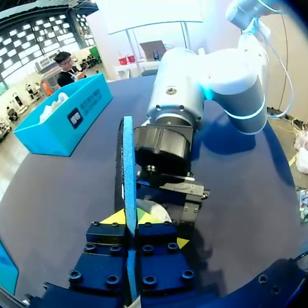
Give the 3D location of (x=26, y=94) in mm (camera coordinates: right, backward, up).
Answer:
(-7023, -4512, 3544)

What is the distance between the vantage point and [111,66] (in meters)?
1.887

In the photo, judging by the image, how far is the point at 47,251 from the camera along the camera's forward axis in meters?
0.167

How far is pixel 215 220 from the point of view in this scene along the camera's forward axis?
0.649 ft

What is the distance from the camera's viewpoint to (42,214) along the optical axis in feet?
0.762

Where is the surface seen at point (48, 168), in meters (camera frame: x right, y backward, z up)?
(-0.337, -0.339, -0.046)

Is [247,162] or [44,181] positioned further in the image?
[44,181]

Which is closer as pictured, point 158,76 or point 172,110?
point 172,110

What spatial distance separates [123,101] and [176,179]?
0.470m

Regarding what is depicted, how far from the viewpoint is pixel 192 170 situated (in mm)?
273

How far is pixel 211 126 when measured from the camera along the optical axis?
13.91 inches

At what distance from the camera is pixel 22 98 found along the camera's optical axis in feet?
14.288

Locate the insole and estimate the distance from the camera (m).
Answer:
[128,161], 0.090 m

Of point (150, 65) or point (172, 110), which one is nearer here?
point (172, 110)

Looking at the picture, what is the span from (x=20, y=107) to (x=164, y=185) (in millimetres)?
8910

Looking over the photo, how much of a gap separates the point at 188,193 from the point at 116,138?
0.916ft

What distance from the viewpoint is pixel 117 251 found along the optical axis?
0.060 meters

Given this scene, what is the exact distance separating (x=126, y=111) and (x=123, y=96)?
0.164 meters
